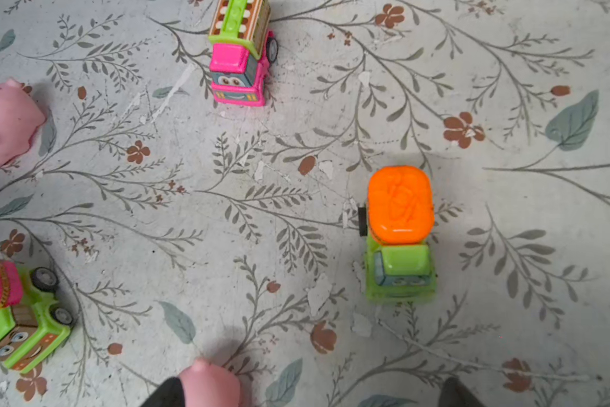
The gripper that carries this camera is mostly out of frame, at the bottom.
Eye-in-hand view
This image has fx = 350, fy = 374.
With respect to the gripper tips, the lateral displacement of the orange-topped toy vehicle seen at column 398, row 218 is 0.035 m to the right.
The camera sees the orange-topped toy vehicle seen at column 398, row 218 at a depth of 0.135 m.
